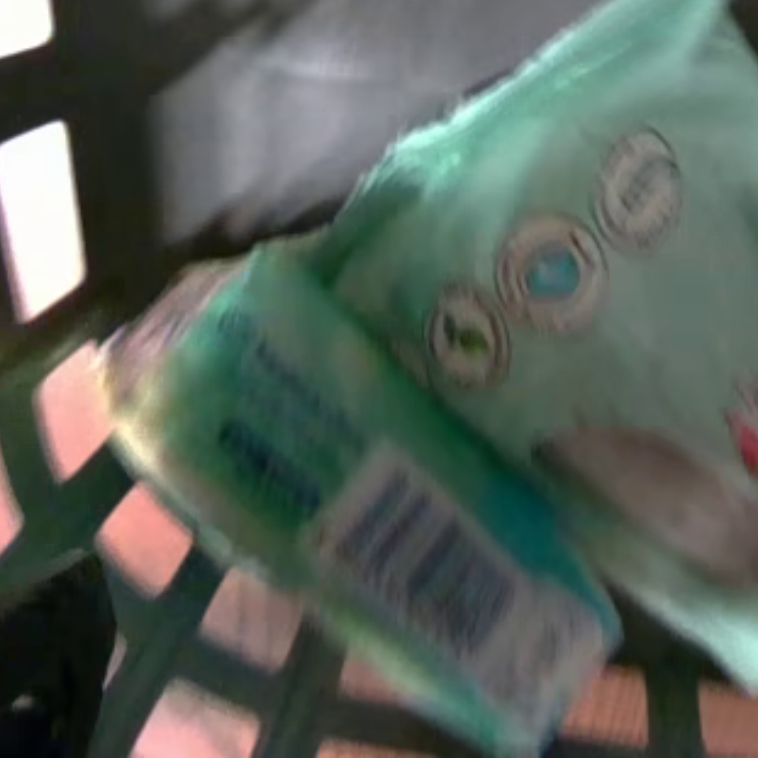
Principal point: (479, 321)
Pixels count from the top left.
Along the camera axes (x right, y down, z forward), how far is the green packet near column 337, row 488 from the camera in each direction? Give signed values in cm. (-1.7, 2.0, 9.3)
Tell me the x, y and z of the barcode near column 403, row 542 as seen from the camera, in cm, with x right, y down, z forward. (-1.0, 2.7, 9.7)
